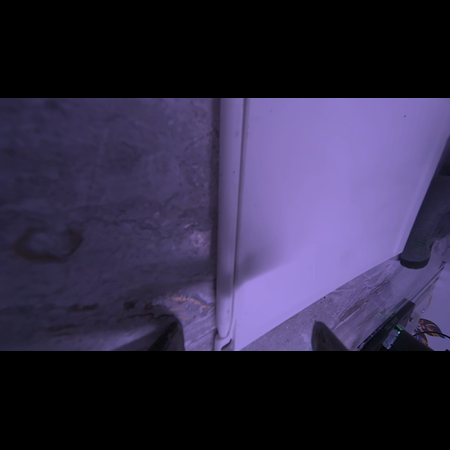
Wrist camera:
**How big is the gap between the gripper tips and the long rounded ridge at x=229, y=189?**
0.065 meters

